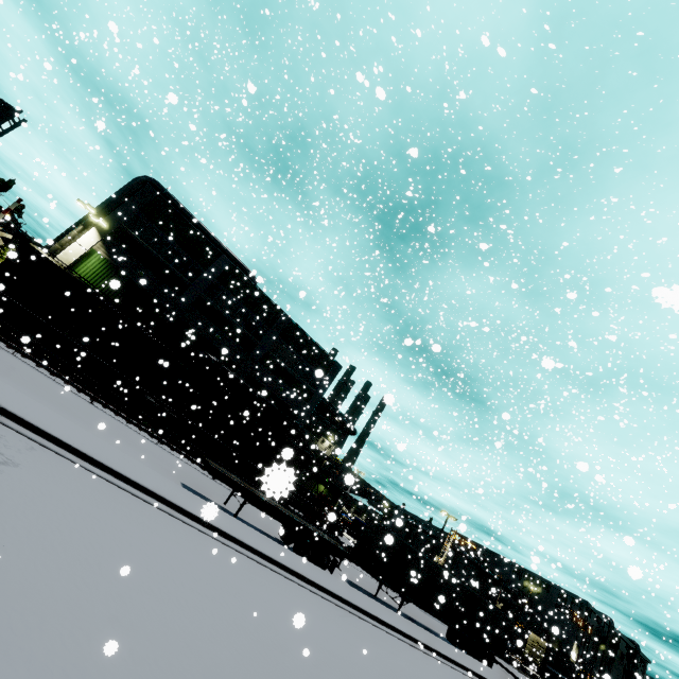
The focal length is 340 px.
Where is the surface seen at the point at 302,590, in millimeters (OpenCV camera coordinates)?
(-1391, 9533, 12898)

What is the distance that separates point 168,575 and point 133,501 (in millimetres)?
3552

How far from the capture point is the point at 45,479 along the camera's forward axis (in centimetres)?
780

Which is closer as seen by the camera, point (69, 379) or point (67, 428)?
point (67, 428)

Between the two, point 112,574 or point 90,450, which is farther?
point 90,450

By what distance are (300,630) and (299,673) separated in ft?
7.49

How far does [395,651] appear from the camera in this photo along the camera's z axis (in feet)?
43.9

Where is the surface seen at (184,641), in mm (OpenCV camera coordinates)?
(-2625, 5098, 5734)

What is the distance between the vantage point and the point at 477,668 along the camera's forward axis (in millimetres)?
20234

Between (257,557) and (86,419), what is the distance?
10.5 m

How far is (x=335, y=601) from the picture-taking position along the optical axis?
46.6 feet

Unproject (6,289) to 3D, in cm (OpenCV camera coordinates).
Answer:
(-1973, -299, 2014)

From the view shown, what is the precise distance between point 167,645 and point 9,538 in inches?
118

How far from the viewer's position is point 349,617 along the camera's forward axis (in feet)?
44.6

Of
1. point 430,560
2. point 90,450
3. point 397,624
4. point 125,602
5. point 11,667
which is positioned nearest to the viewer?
point 11,667

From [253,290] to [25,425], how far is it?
24.8m

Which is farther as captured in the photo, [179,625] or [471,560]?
[471,560]

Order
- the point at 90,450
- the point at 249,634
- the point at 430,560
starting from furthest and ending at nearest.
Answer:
the point at 430,560, the point at 90,450, the point at 249,634

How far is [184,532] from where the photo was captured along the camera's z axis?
34.2 feet

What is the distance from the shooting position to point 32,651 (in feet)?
12.7

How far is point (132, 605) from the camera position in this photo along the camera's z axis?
5.72 metres

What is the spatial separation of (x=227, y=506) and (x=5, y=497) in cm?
1440

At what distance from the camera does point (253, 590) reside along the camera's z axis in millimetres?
9742
